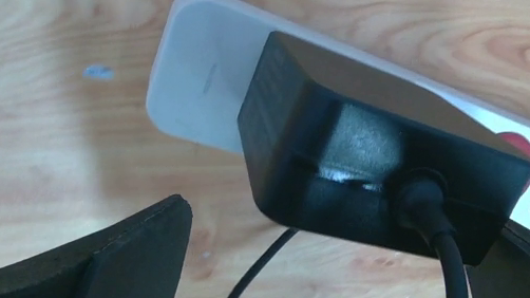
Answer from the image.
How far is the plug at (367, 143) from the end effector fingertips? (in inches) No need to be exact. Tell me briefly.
From the fingertips, the distance to the plug at (367, 143) comes to 2 inches.
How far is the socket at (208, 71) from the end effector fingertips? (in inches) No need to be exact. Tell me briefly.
From the fingertips, the distance to the socket at (208, 71) comes to 2 inches.
